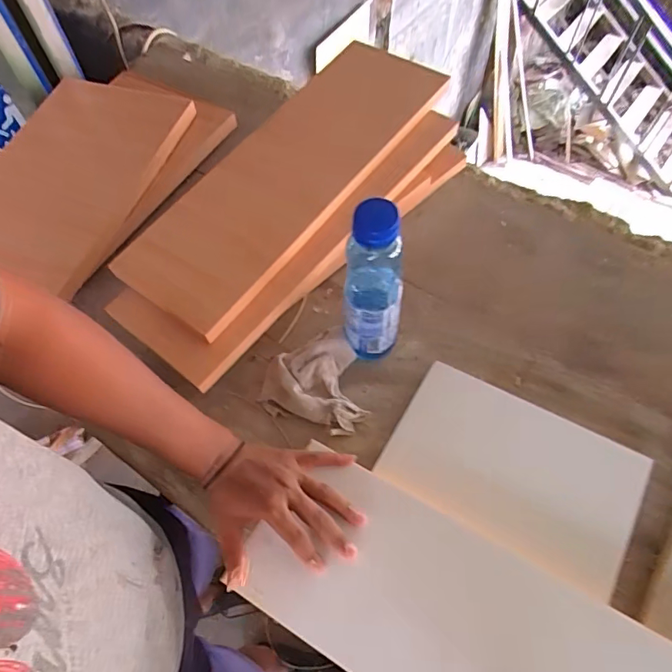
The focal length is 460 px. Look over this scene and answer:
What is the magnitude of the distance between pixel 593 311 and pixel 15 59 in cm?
94.7

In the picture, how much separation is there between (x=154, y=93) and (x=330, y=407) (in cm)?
61.2

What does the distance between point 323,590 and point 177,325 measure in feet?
1.046

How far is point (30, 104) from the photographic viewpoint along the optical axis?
82.4 cm

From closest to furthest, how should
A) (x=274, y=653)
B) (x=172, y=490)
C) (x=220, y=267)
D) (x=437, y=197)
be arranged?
(x=172, y=490)
(x=220, y=267)
(x=437, y=197)
(x=274, y=653)

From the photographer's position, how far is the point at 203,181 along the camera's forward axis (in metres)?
0.642

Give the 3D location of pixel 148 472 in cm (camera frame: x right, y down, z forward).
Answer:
(-21.2, 15.5, 49.8)

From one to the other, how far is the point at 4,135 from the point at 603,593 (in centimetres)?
146.9

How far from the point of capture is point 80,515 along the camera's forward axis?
0.297 meters

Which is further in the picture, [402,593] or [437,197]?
[437,197]

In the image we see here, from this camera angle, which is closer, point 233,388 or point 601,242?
point 233,388

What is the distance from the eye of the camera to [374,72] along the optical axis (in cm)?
73.1

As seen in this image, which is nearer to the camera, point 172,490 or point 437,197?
point 172,490

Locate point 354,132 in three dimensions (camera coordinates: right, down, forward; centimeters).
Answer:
(2.5, -29.1, 71.7)

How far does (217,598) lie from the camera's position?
1.040 meters

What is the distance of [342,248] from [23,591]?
48.4 centimetres

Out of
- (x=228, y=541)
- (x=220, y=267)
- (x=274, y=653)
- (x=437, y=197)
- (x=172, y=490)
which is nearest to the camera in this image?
(x=228, y=541)

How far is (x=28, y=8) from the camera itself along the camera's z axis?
765mm

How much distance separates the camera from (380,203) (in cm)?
40.8

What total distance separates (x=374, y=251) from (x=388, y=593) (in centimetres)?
31.6

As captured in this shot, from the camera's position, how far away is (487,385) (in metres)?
0.529

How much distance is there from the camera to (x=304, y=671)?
97.7cm

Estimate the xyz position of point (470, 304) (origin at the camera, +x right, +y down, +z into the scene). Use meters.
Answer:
(0.174, -0.037, 0.617)
